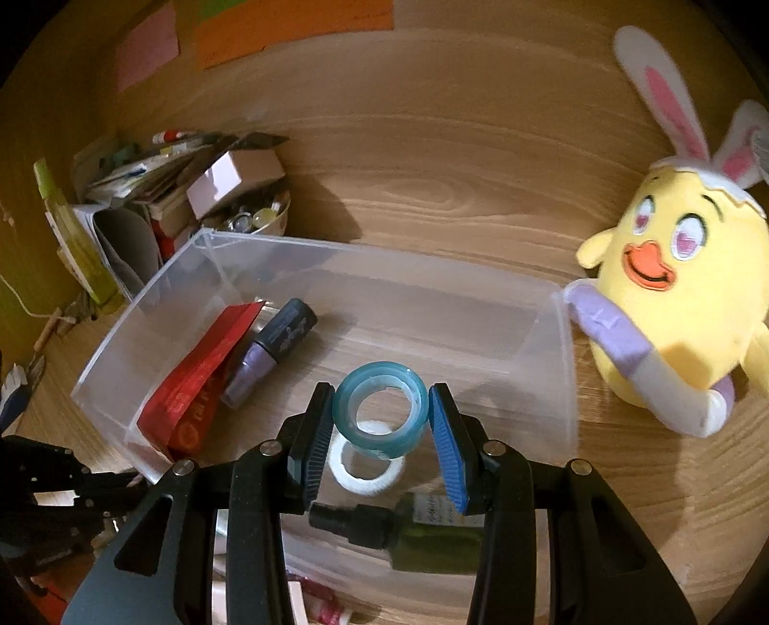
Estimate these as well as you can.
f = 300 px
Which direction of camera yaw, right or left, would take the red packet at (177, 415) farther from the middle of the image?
Right.
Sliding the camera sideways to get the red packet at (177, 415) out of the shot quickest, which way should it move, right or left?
Right.
